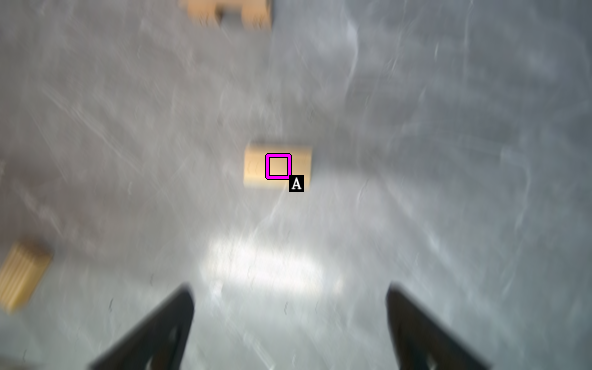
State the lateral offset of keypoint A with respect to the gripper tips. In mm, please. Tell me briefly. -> Best guess: 8 mm left.
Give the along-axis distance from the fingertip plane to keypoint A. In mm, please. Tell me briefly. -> Around 108 mm to go.
